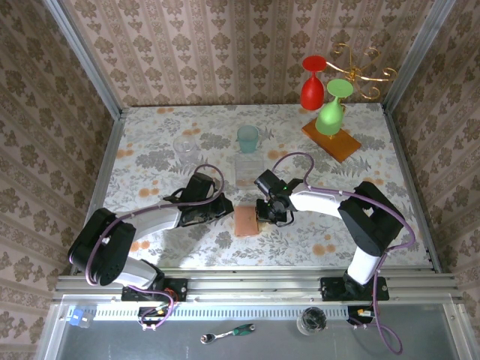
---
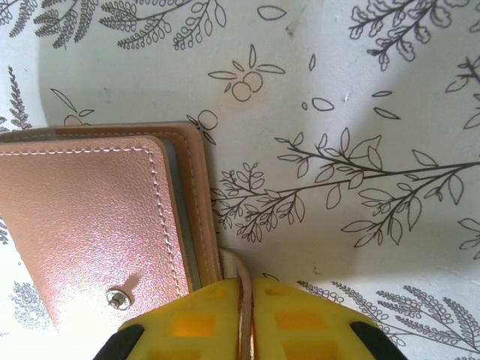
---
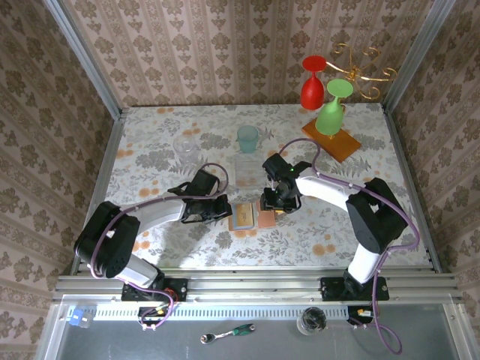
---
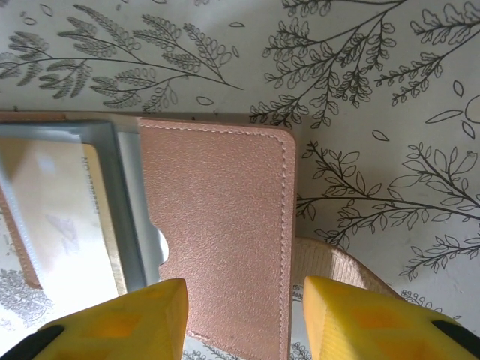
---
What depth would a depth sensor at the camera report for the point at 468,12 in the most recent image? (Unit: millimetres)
77
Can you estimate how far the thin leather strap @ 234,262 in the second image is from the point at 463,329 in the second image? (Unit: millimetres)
64
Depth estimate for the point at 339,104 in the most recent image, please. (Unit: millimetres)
94
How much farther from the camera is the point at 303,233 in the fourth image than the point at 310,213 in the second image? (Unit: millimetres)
36
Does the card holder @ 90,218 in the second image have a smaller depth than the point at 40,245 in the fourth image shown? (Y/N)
Y.
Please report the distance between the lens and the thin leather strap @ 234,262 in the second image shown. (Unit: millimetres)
92
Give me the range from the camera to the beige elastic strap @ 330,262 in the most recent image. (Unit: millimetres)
113
